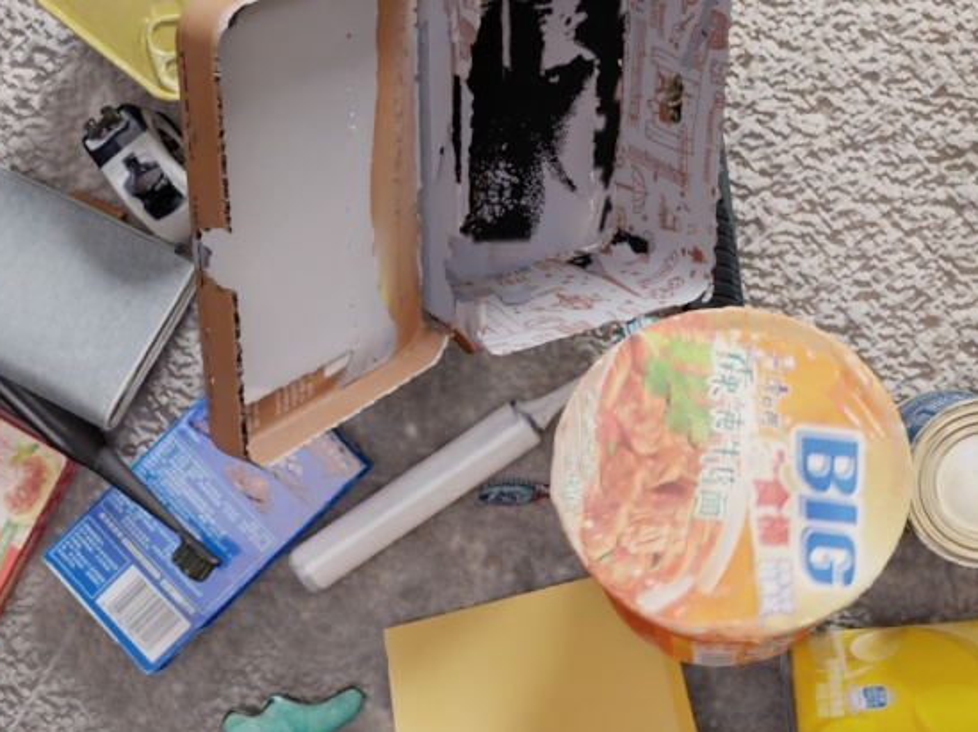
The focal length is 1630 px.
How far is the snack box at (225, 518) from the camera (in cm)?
83.2
